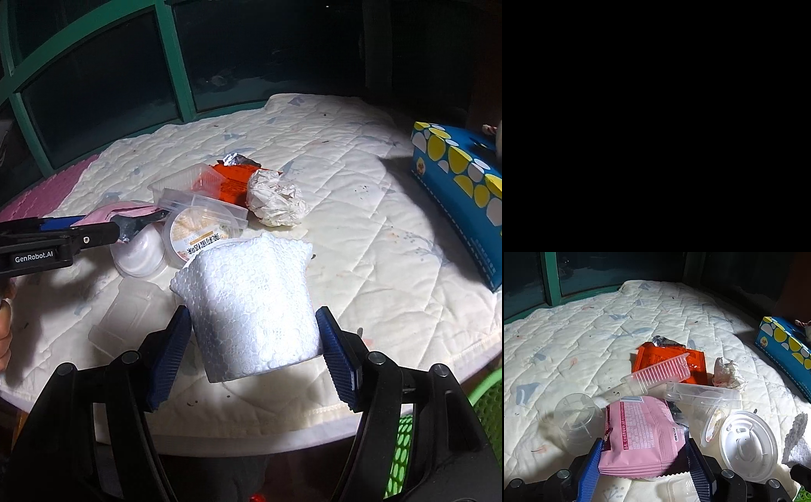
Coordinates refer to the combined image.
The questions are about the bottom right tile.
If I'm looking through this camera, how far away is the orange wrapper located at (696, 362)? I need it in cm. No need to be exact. The camera is 27 centimetres from the orange wrapper located at (696, 362).
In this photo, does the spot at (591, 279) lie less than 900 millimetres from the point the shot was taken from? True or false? true
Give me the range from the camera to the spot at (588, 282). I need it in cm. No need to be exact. I'd estimate 51 centimetres.
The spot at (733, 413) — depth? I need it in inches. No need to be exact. It's about 8 inches away.
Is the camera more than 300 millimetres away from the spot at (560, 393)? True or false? false
